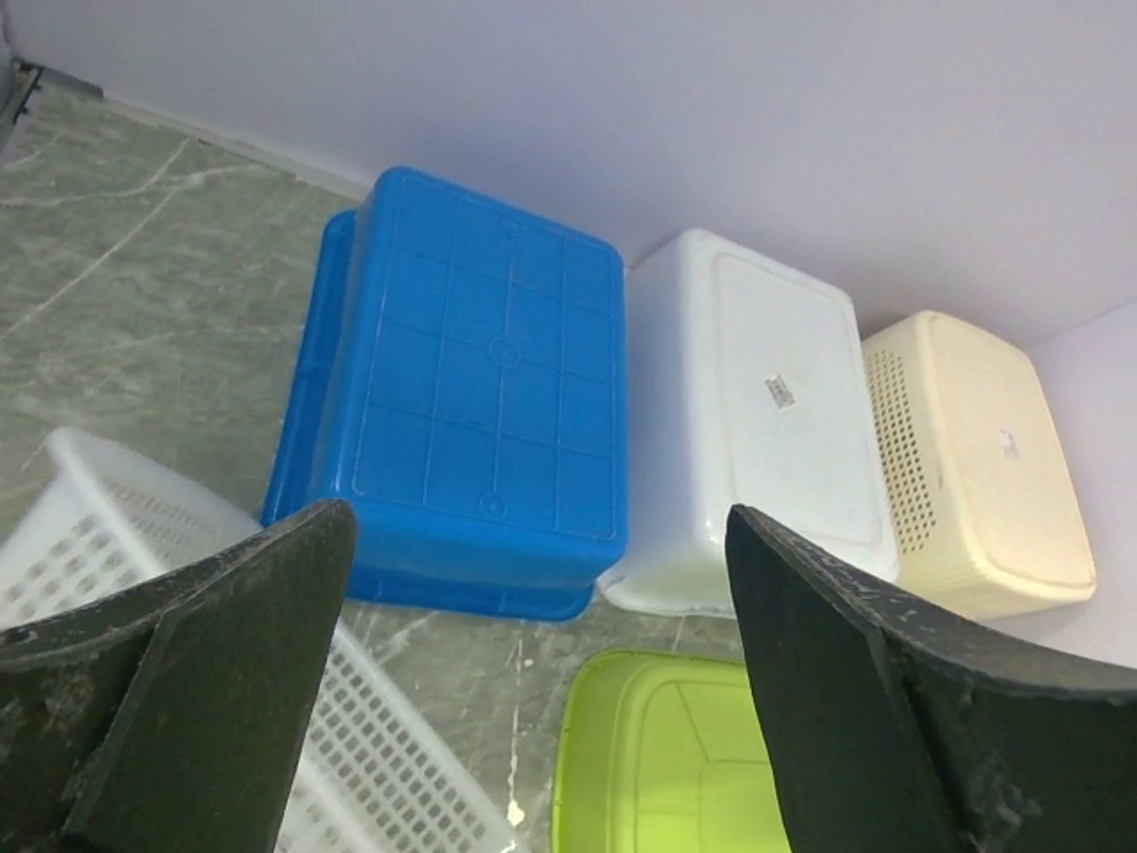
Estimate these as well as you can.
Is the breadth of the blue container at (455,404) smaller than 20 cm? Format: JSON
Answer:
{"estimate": false}
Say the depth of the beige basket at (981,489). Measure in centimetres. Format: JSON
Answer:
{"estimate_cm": 74.8}
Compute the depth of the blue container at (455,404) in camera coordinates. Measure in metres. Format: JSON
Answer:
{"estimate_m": 0.555}
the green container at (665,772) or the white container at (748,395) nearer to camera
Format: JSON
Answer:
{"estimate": "green container"}
